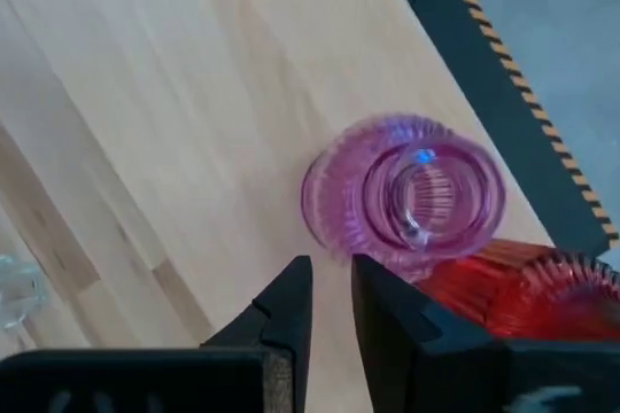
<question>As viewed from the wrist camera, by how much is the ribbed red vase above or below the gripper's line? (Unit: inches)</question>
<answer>Down by 0.6 inches.</answer>
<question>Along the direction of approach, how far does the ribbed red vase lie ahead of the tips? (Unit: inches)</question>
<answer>0.3 inches.</answer>
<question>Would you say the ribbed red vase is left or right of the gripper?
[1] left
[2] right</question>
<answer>2</answer>
